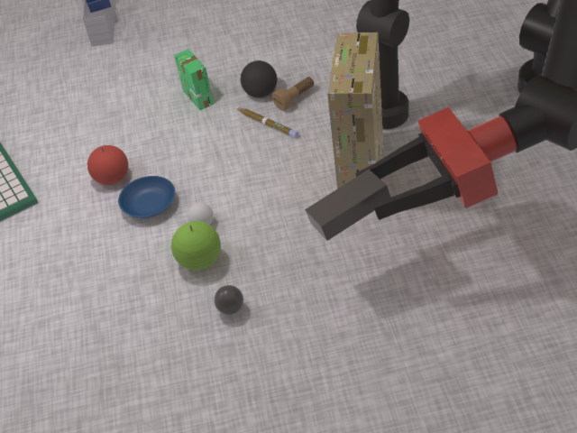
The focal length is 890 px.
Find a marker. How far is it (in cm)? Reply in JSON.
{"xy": [269, 123], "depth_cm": 156.2}
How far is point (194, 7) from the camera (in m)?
1.856
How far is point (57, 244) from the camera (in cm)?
143.3
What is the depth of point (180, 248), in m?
1.318
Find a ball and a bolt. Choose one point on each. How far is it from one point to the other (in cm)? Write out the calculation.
Ball: at (228, 299), depth ~ 126.6 cm
Bolt: at (290, 94), depth ~ 158.5 cm
Offset in the image plane ~ 34.6 cm
Depth offset = 158.5 - 126.6 = 31.9 cm
Total distance = sqrt(offset in the image plane**2 + depth offset**2) = sqrt(34.6**2 + 31.9**2) = 47.1 cm
